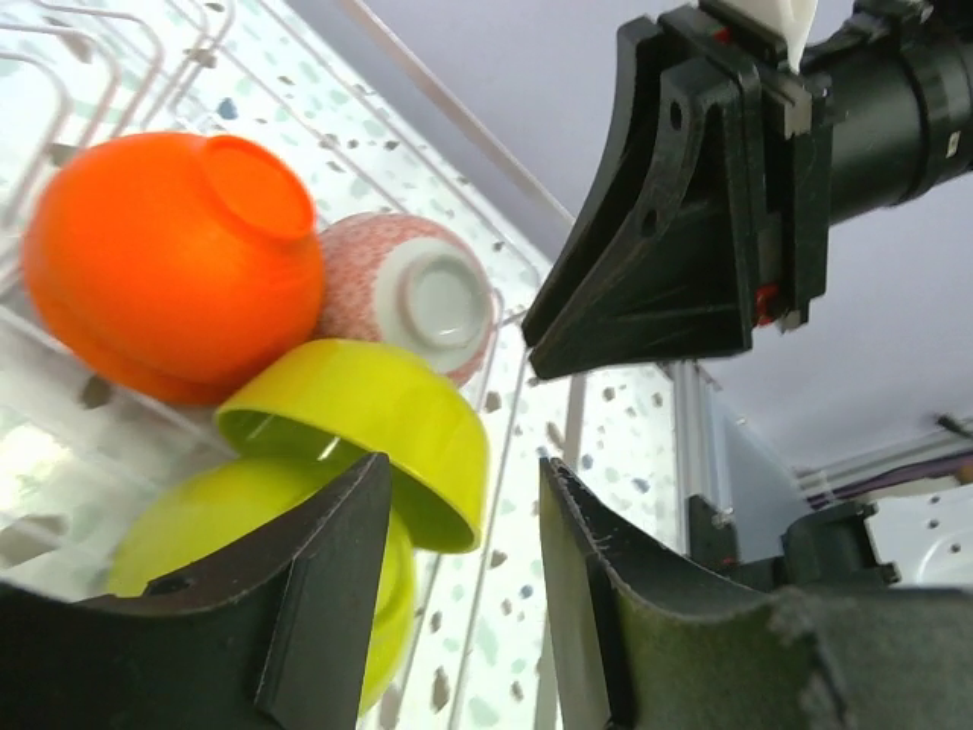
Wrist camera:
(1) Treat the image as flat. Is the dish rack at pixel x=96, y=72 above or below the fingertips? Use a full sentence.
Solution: In the image, the dish rack at pixel x=96, y=72 is above the fingertips.
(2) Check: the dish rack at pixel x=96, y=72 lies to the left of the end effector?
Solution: Yes
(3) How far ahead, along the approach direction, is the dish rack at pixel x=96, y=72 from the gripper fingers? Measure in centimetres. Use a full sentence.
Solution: In the gripper's forward direction, the gap from the tips to the dish rack at pixel x=96, y=72 measures 24.1 centimetres.
